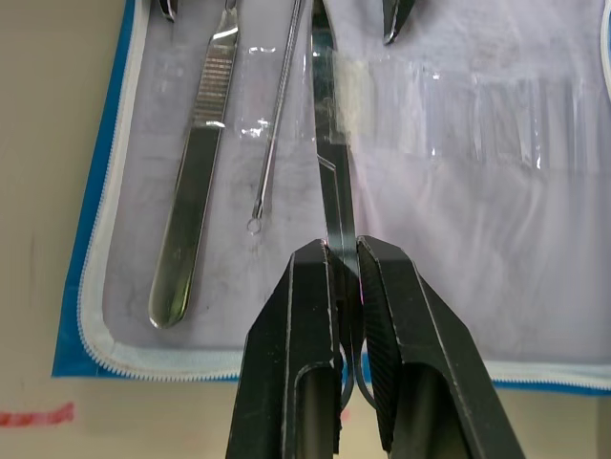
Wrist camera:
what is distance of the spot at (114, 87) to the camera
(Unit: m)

0.130 meters

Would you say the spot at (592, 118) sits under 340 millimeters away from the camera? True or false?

true

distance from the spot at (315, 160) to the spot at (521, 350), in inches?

3.9 inches

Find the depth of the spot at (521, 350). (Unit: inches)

5.1 inches

